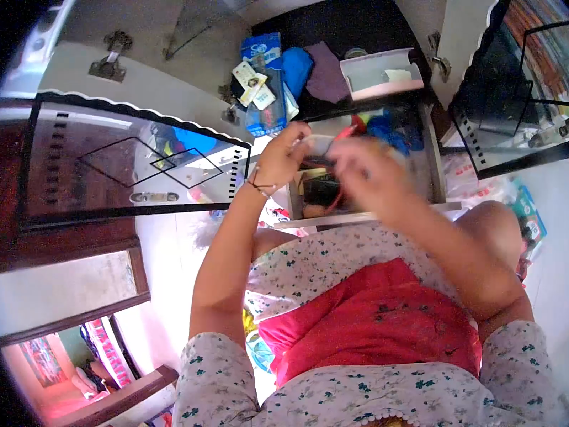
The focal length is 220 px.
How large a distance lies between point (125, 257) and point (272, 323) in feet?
4.74

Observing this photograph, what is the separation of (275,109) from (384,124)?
300mm

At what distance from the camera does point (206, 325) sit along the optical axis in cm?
27.4

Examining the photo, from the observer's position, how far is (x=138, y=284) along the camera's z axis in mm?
1295

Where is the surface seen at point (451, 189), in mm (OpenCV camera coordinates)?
(503, -76, 519)

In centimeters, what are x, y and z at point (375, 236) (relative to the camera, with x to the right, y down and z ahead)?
(20.0, 5.1, 45.1)

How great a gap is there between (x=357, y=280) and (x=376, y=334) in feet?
0.42

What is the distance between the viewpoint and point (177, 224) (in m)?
1.12

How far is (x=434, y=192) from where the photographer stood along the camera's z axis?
0.47m

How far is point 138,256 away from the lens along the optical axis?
134.5 cm

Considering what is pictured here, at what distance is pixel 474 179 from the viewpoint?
1.502 feet

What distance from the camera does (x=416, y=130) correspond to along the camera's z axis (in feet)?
1.58

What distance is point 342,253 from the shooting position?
441mm

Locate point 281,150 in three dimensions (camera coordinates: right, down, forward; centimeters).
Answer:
(-0.6, -9.2, 31.3)

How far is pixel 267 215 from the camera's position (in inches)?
28.45
